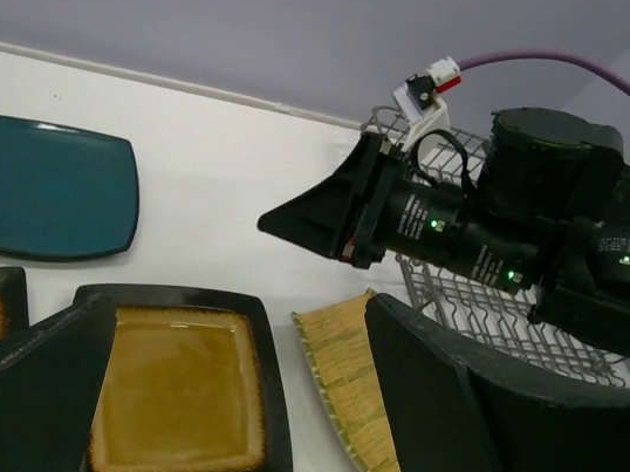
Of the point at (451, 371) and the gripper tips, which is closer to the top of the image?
the gripper tips
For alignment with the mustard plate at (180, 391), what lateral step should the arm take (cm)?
6.5 centimetres to the left
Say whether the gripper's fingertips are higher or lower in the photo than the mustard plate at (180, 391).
higher
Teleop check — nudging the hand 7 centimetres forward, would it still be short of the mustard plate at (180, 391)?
yes
